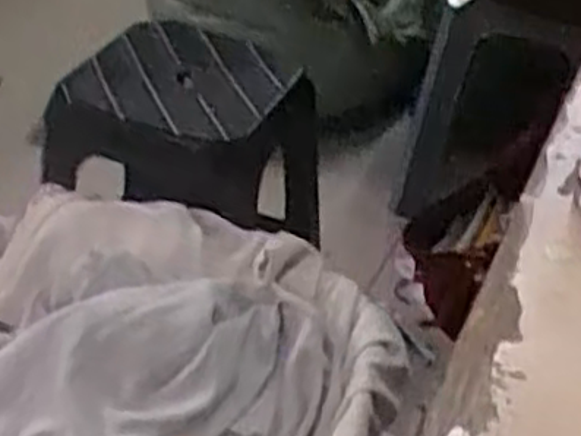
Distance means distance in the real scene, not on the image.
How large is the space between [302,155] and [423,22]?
765mm

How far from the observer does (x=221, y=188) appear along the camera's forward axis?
1210 millimetres

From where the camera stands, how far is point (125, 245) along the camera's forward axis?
1110 mm

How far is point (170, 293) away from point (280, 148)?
0.259 meters

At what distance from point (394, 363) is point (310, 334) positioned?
0.096 m

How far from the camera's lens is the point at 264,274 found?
1105mm

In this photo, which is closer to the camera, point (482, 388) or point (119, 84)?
point (482, 388)

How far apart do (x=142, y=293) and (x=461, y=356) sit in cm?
58.5

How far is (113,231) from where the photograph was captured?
1.137m

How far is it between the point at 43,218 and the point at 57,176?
0.338ft

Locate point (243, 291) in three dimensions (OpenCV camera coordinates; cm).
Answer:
(-5.0, 8.1, 107.3)

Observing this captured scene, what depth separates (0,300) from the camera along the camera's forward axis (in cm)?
111.0

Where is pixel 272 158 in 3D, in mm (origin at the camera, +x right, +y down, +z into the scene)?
(-21, -73, 1191)

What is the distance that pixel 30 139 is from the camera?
6.445 feet

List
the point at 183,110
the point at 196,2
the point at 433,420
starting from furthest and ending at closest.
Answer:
the point at 196,2 > the point at 183,110 > the point at 433,420

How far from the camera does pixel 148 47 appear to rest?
1.255 meters

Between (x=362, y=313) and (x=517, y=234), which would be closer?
(x=517, y=234)

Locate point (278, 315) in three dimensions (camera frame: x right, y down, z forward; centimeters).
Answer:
(-1.2, 10.5, 105.7)

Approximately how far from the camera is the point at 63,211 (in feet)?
3.810

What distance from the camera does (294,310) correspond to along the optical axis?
1.060 metres

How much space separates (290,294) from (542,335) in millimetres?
574

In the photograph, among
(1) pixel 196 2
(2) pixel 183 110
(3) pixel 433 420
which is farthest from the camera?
(1) pixel 196 2

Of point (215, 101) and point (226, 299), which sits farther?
point (215, 101)
